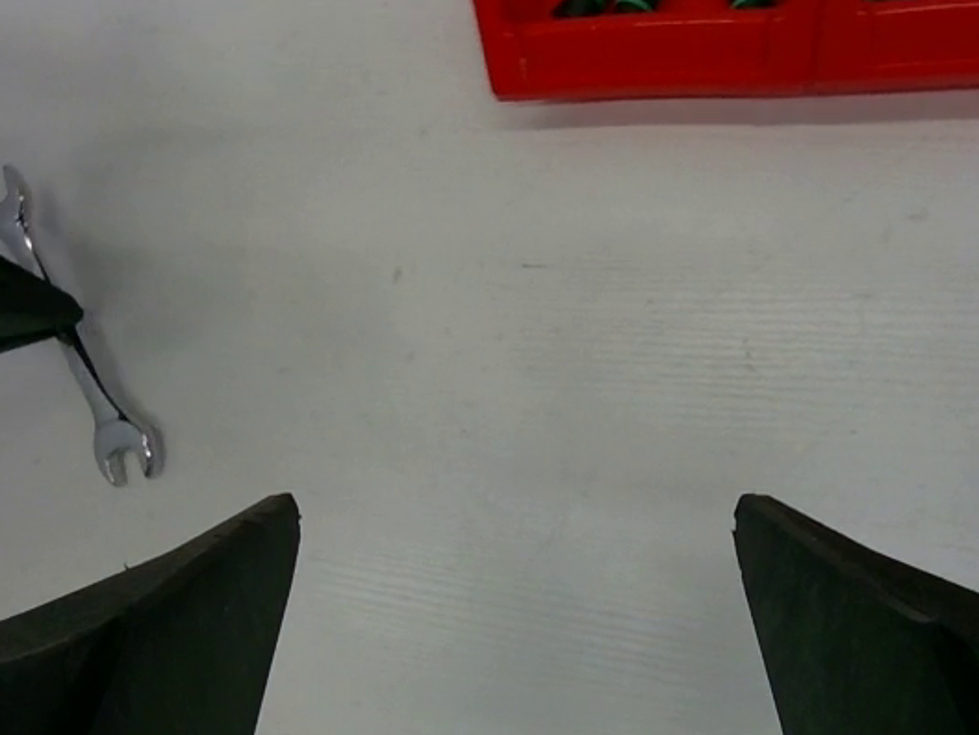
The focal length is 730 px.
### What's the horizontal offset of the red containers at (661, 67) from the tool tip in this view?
right by 2.2 inches

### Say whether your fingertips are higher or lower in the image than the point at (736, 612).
higher

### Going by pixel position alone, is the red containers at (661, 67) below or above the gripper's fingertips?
above

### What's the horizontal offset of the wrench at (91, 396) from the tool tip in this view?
left by 8.4 inches

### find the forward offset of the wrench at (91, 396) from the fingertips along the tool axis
6.5 inches

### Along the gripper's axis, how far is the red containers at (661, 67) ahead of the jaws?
7.4 inches

